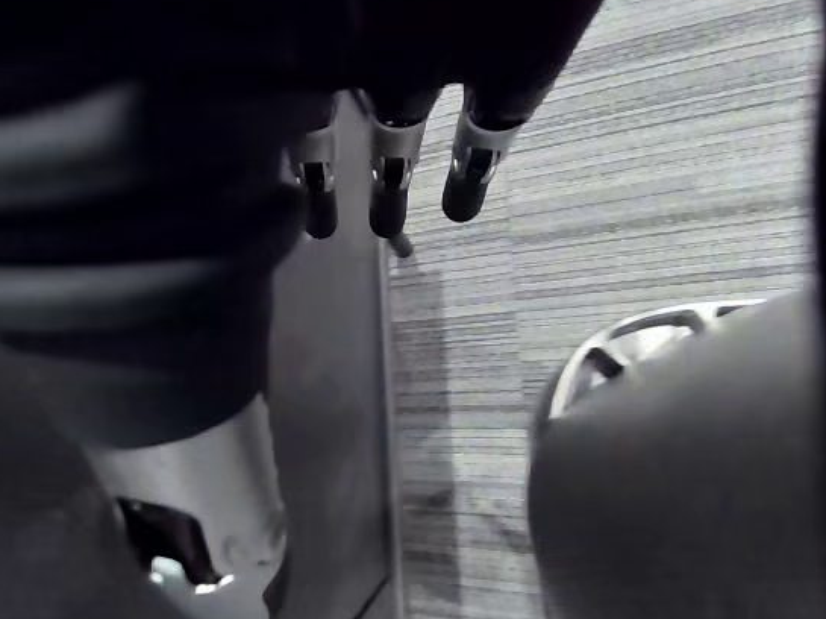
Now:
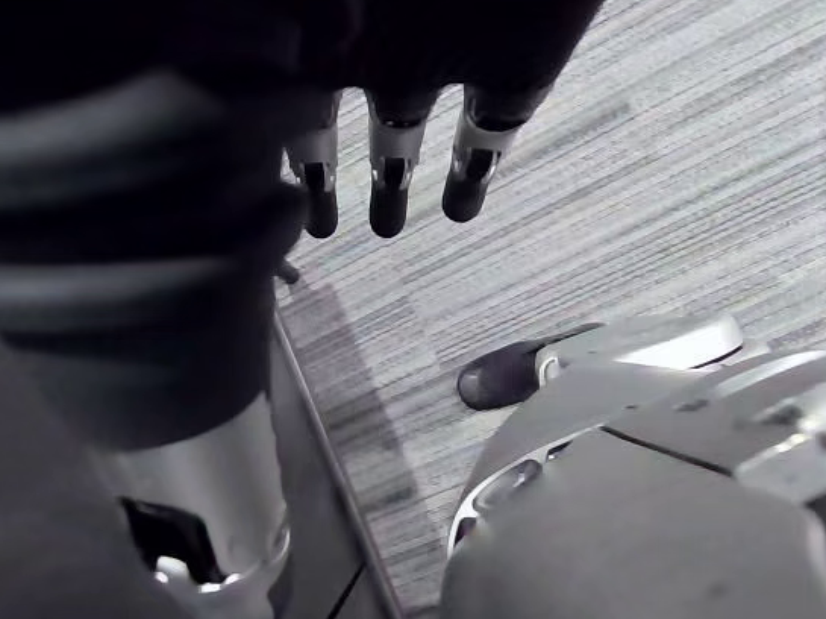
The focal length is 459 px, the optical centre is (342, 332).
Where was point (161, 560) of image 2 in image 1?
on the gripper
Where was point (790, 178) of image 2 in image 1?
out of view
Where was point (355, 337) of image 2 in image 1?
[445, 333]
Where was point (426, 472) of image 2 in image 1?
[466, 490]
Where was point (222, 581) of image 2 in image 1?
on the gripper
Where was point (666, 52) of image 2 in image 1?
out of view
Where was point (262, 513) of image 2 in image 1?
on the gripper
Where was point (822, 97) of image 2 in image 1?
out of view
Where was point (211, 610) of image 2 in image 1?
on the gripper
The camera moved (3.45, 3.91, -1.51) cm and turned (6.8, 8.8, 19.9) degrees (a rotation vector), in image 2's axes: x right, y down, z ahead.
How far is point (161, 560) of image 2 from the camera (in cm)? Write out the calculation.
Same point in image 1: it moves with the camera, so can't triangulate
Estimated depth ≈ 7.4 cm
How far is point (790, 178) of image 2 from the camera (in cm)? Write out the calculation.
Same point in image 1: out of view, so can't triangulate
Estimated depth ≈ 54.3 cm
